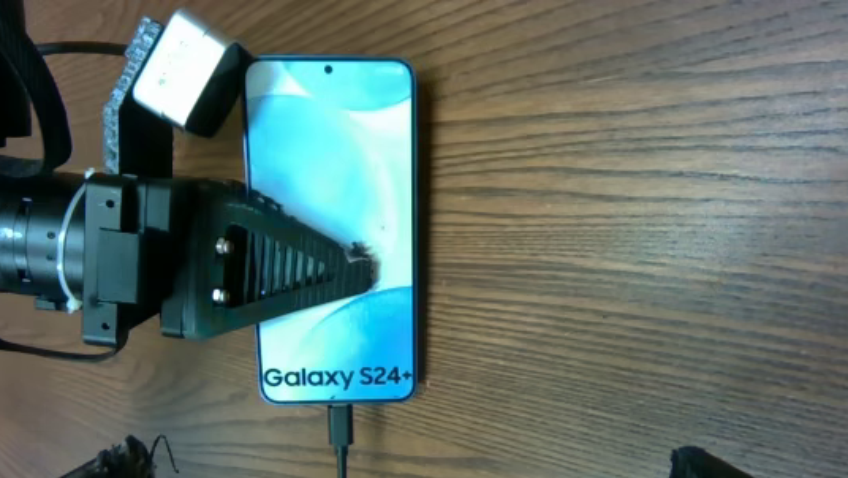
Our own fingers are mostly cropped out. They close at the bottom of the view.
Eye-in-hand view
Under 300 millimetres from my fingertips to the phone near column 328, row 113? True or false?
True

